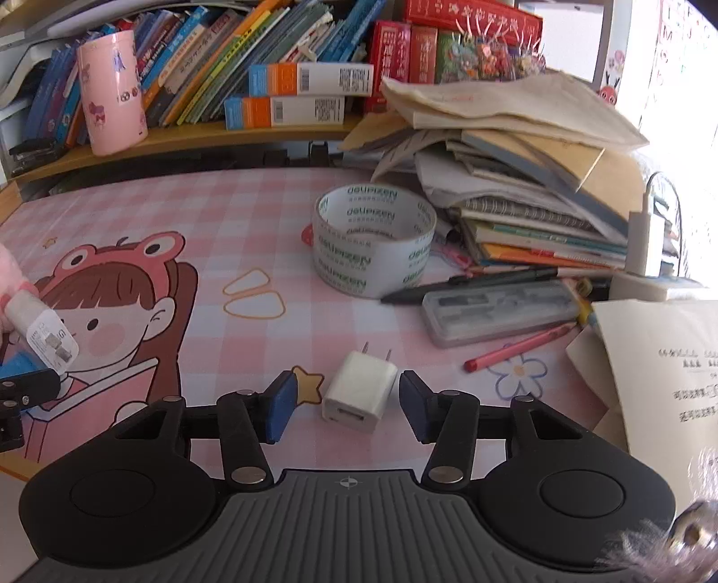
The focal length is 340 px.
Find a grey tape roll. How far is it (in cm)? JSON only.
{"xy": [385, 250], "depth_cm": 18.9}
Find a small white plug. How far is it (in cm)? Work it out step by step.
Pixel: (355, 399)
Endpoints: (334, 377), (388, 395)
Size in pixels = √((388 − 334)² + (395 − 377)²) = 57 px
Physical size ≈ 2.5 cm
Depth = focal length × physical size / size in pixels = 340 × 2.5 / 57 = 14.9 cm
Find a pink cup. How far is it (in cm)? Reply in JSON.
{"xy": [108, 73], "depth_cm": 25.1}
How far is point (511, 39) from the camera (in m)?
0.305
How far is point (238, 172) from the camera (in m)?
0.348
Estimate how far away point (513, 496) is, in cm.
4.7
